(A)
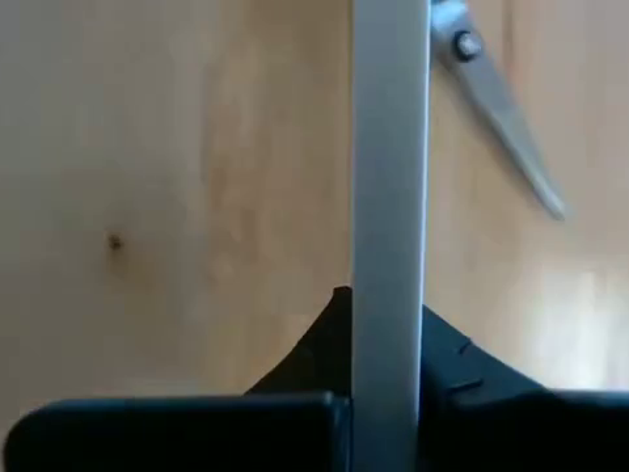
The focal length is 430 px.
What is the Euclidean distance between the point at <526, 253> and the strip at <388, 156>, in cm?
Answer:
About 14.3 centimeters apart.
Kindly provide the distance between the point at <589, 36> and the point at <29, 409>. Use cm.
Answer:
Close to 24.3 centimeters.
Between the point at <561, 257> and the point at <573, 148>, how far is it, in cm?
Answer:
That's roughly 4.8 centimeters.
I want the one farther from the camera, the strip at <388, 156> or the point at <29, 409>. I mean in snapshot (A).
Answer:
That's the point at <29, 409>.
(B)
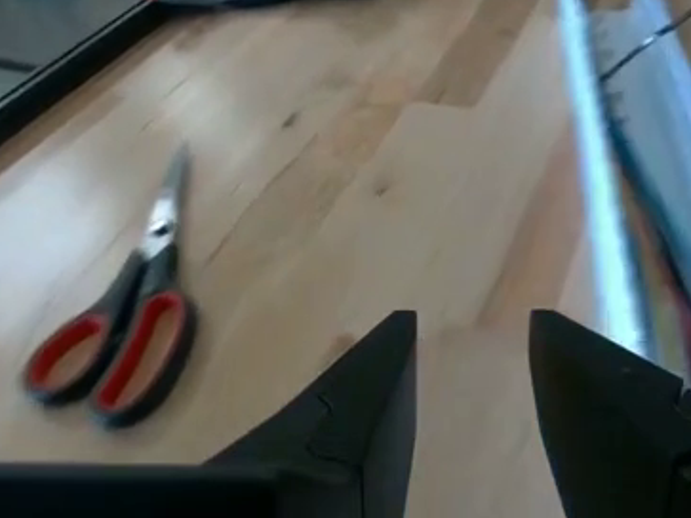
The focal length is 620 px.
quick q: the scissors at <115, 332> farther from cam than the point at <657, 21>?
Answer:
no
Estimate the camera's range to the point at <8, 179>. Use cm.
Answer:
Its depth is about 43.8 centimeters.
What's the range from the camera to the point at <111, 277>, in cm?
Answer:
34.6 centimeters from the camera.
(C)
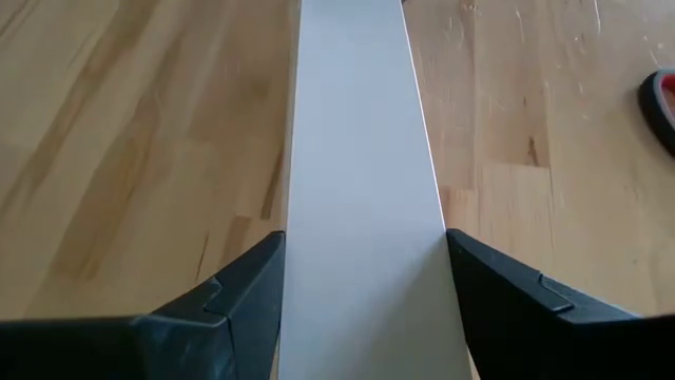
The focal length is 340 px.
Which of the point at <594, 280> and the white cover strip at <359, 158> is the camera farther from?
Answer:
The point at <594, 280> is further.
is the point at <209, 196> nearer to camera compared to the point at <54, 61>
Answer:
yes
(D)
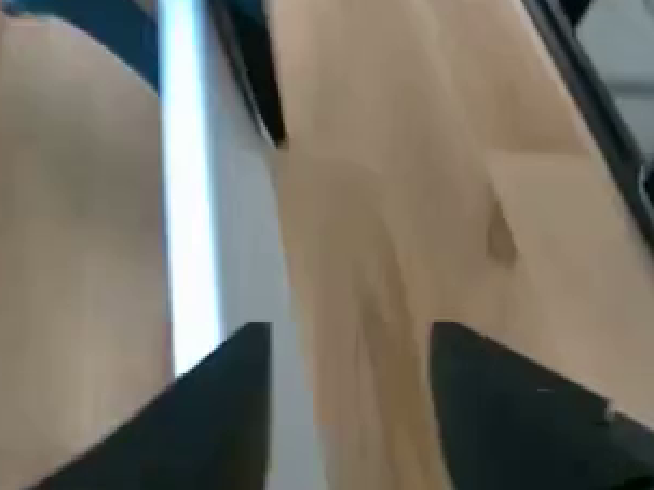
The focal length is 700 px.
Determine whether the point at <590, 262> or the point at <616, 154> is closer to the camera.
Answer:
The point at <590, 262> is closer.
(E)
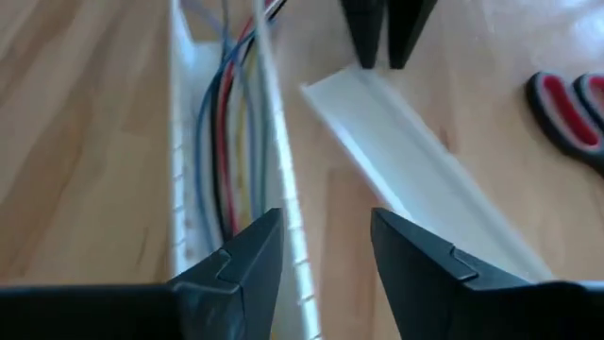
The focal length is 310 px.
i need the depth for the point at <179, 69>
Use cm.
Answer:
It's roughly 20.9 centimeters from the lens.
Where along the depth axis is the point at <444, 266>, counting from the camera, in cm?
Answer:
It's 6.4 centimeters away.
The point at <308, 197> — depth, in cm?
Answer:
The point at <308, 197> sits about 18.2 centimeters away.
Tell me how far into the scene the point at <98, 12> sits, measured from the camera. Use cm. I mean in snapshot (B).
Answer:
About 324.4 centimeters from the camera.
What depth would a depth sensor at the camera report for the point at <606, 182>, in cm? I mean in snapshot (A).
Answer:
Its depth is about 19.1 centimeters.
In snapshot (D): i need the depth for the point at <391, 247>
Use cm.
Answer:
I'd estimate 22.9 centimeters.
